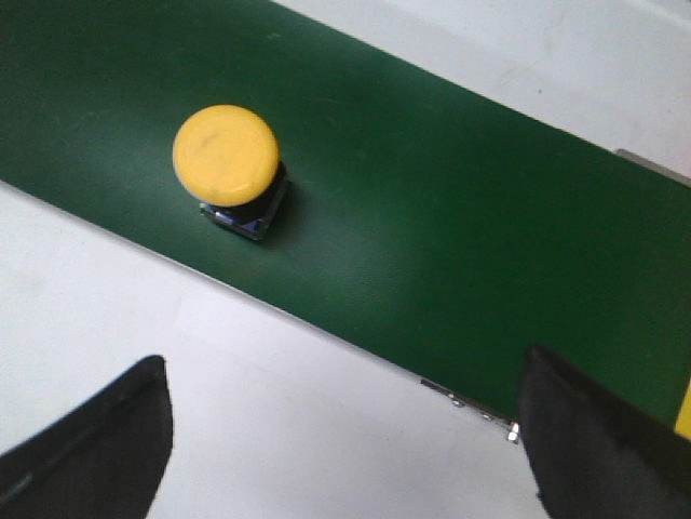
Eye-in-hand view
Q1. Give your best guess for how wide the yellow button @ column 224, row 146 is. In centimetres, please. Number only.
A1. 3.9

Q2. Looking at this photo, is the yellow button @ column 224, row 146 or the yellow strip @ column 682, row 424 farther from where the picture was taken?
A2. yellow strip

Q3. The yellow strip @ column 682, row 424 and the green conveyor belt @ column 449, row 233: distance? In centimetres, please. Number only.
A3. 15.0

